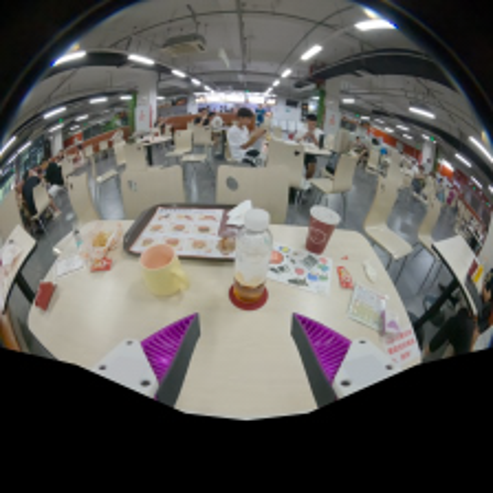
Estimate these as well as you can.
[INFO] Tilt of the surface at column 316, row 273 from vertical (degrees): 88
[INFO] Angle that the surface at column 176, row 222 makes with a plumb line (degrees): 87
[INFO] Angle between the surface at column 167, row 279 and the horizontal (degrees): 84
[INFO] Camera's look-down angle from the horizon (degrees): 40
